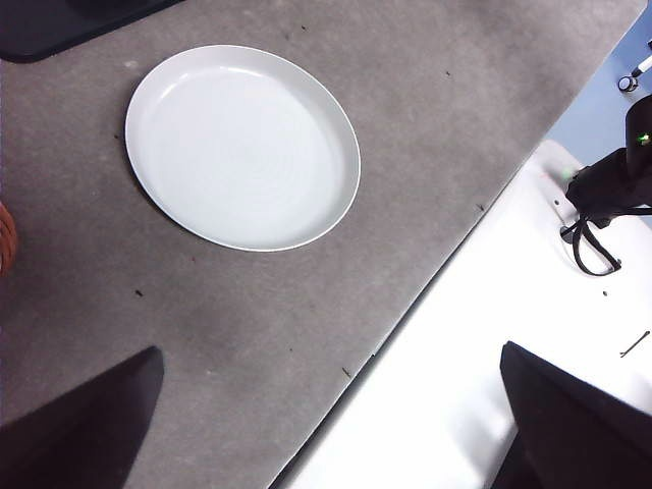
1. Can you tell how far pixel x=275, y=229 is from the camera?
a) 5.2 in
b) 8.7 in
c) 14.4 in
c
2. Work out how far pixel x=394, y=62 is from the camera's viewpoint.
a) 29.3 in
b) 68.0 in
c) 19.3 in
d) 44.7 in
c
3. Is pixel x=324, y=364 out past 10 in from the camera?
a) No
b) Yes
b
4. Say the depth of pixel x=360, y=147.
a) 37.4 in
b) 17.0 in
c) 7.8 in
b
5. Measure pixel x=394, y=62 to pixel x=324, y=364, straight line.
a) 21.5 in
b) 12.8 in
b
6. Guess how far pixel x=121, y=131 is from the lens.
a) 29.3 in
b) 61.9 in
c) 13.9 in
c
